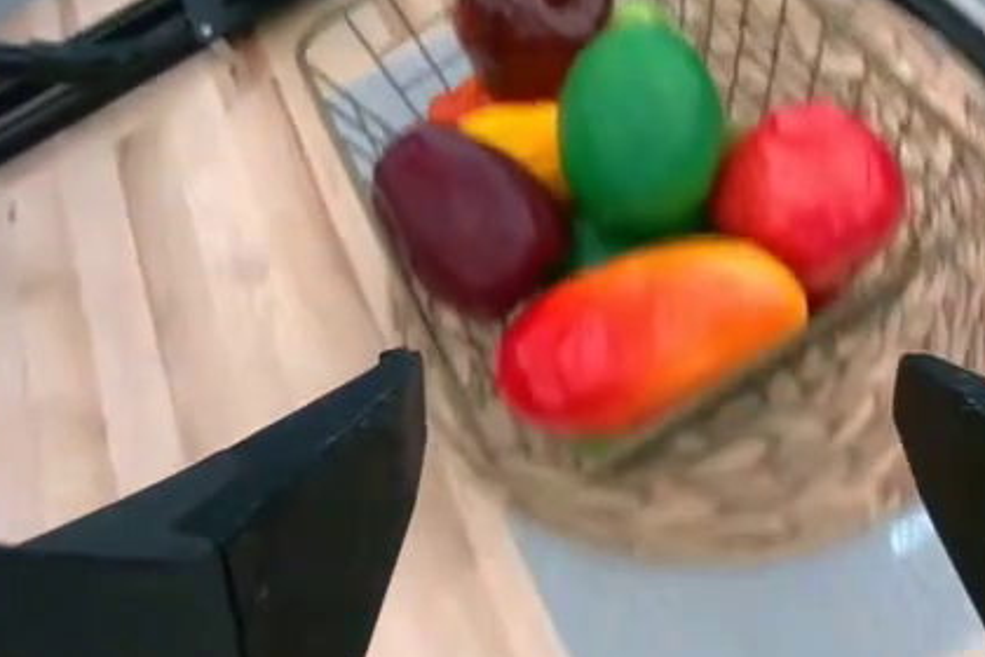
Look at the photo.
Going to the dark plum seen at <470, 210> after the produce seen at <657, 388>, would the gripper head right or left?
left
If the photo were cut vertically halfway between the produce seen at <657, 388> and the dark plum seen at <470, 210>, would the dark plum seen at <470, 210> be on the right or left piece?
left
